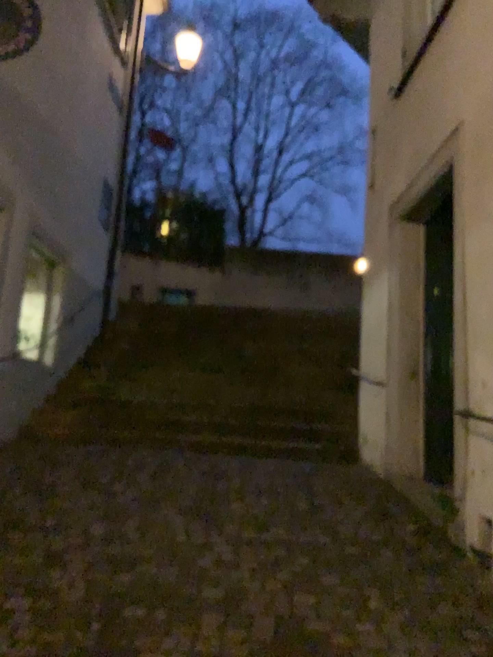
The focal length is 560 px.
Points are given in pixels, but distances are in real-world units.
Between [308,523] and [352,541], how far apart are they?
0.33 metres

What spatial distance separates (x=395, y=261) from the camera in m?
4.67

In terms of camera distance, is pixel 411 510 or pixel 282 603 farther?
pixel 411 510

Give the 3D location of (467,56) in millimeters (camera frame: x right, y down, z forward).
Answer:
(1356, -1620, 3395)

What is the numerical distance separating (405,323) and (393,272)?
1.54 ft

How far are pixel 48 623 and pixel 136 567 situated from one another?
584 millimetres

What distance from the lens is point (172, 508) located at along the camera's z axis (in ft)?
11.5

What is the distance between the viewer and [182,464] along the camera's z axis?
460cm

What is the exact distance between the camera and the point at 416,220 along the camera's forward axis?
4445 millimetres

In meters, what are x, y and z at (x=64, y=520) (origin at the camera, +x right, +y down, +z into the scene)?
(-1.04, 1.14, 3.17)

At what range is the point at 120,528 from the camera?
3.10m

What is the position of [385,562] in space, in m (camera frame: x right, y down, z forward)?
(0.72, 1.23, 2.85)

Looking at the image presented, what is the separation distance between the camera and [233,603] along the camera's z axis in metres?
2.29

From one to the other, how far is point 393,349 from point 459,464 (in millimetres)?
1628

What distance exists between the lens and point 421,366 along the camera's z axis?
170 inches

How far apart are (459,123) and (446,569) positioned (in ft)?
8.45

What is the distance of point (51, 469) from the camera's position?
13.9 feet

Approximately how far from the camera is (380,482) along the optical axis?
173 inches

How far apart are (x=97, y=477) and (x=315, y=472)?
173 cm
